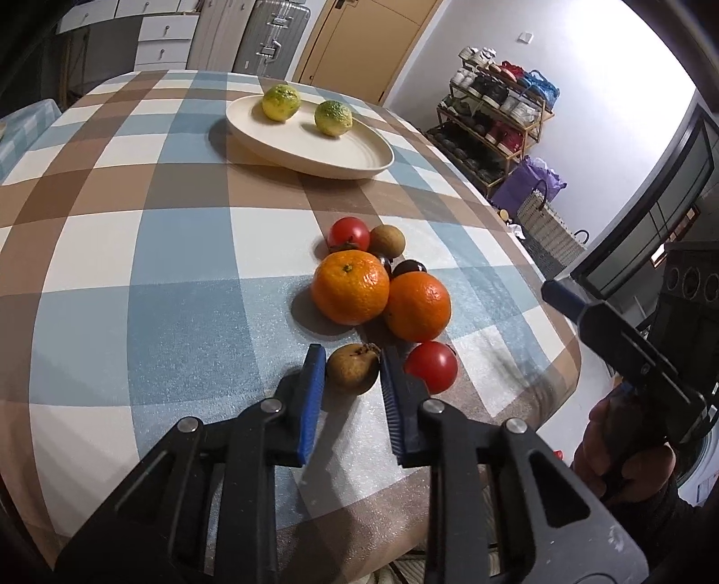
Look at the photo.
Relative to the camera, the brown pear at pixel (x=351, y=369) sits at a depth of 13 centimetres.
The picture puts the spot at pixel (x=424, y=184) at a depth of 42 centimetres.
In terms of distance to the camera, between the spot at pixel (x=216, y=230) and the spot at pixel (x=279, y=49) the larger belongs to the spot at pixel (x=279, y=49).
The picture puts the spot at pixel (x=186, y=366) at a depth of 12 centimetres.
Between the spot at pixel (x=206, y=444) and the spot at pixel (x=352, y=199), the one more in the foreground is the spot at pixel (x=206, y=444).
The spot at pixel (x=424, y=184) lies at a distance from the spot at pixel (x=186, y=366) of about 41 centimetres.
